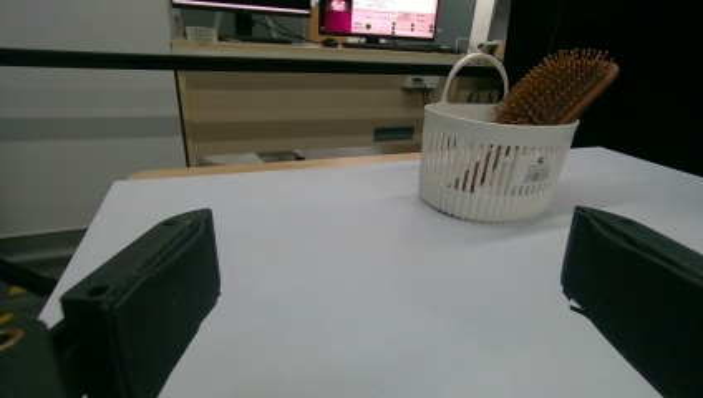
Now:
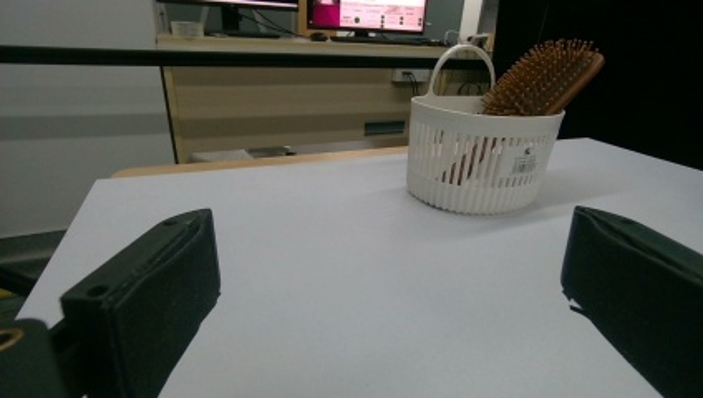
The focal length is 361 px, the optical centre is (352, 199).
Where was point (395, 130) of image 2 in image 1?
[405, 136]
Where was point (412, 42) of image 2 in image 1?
[422, 48]
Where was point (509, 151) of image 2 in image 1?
[522, 160]
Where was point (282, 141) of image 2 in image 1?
[293, 146]
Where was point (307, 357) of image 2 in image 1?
[322, 360]
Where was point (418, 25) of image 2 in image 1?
[429, 32]
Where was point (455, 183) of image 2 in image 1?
[467, 190]
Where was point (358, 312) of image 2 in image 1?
[372, 317]
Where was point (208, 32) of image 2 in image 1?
[221, 37]
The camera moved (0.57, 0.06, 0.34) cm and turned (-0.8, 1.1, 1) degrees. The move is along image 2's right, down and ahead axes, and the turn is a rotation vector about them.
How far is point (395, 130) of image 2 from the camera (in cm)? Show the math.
Match in image 1: (405, 136)
Lens distortion: small
With the camera's turn undone = (405, 136) rotated by (0.8, -1.1, -1) degrees = (397, 130)
Disparity in x = 397 - 395 = 2 px, too small to triangulate
Estimated depth ≈ 174.1 cm
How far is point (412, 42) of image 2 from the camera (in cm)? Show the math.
Match in image 1: (422, 48)
Lens distortion: small
With the camera's turn undone = (422, 48) rotated by (0.8, -1.1, -1) degrees = (413, 41)
Disparity in x = 413 - 412 = 1 px, too small to triangulate
Estimated depth ≈ 179.3 cm
